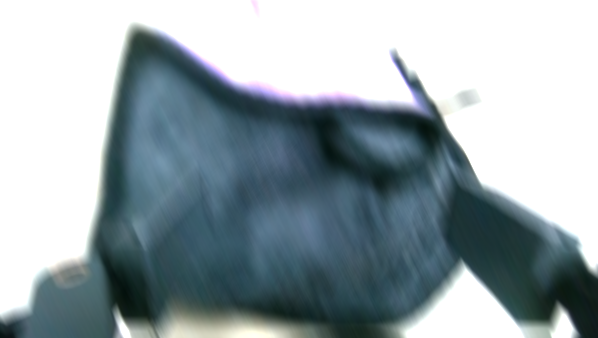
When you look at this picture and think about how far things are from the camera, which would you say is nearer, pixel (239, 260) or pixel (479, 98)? pixel (239, 260)
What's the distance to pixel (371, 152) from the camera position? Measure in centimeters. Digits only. 15.2
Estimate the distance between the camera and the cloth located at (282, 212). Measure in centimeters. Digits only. 14.6
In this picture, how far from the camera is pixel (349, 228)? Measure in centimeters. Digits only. 14.3
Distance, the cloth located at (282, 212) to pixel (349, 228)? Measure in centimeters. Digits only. 3.2
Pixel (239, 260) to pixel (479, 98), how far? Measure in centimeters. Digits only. 17.2
